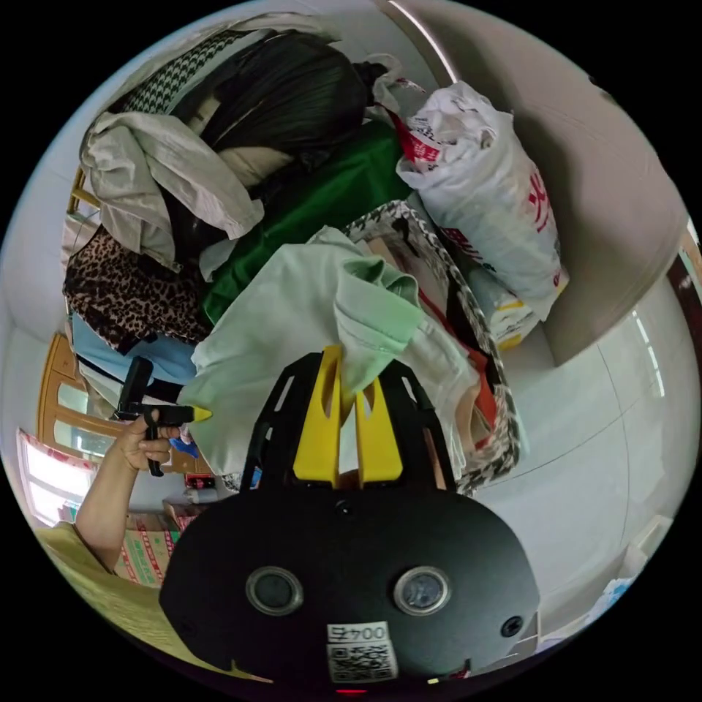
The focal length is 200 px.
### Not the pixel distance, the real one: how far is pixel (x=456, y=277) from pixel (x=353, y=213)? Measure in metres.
0.232 meters

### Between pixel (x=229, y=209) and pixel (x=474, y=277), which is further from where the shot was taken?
pixel (x=474, y=277)

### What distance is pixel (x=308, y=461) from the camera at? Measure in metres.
0.062 meters

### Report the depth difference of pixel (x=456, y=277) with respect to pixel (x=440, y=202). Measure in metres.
-0.085 meters

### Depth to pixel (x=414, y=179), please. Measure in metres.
0.230 meters

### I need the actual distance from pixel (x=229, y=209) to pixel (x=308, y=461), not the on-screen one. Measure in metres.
0.350 meters

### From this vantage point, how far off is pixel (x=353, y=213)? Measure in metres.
0.297 meters

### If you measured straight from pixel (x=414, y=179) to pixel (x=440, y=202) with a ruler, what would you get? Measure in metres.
0.055 meters

